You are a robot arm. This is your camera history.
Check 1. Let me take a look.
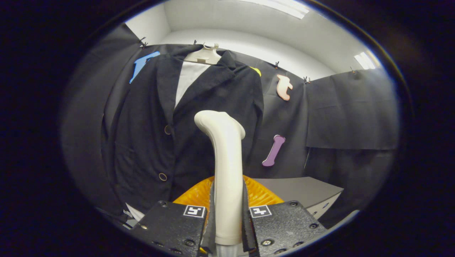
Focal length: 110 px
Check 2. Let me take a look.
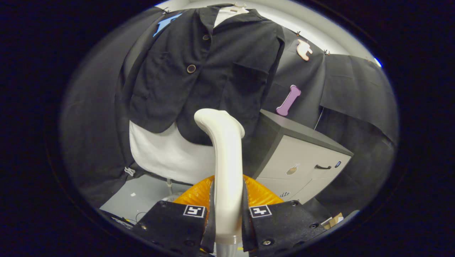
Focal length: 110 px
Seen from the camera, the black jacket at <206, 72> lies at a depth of twenty-four centimetres.
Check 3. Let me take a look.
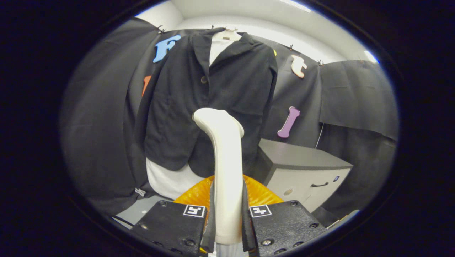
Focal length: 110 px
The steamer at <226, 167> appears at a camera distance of eleven centimetres.
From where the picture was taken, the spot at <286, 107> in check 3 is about eighty-seven centimetres away.
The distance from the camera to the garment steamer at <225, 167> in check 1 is eleven centimetres.
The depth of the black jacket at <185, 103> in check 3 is thirty-one centimetres.
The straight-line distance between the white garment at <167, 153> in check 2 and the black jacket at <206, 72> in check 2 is twenty-seven centimetres.
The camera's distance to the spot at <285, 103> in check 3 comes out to eighty-six centimetres.
